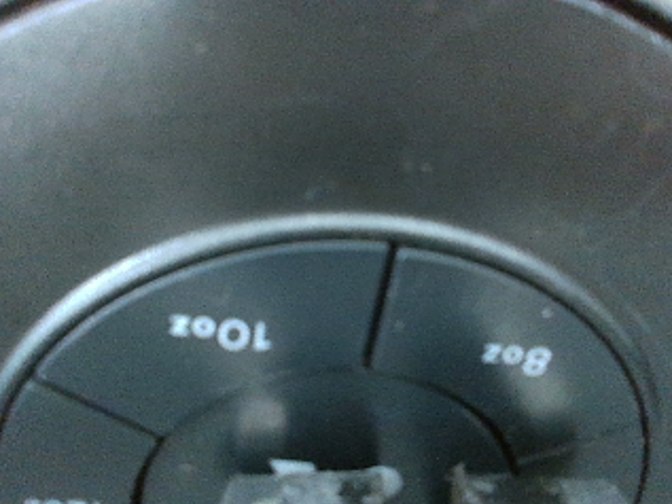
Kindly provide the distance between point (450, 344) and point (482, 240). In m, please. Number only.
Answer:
0.010
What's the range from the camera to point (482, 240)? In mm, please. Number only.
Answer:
53
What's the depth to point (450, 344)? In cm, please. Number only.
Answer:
5.7
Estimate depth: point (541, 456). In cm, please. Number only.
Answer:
6.5
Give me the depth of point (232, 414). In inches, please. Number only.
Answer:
2.4
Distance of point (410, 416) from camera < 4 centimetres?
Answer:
No.
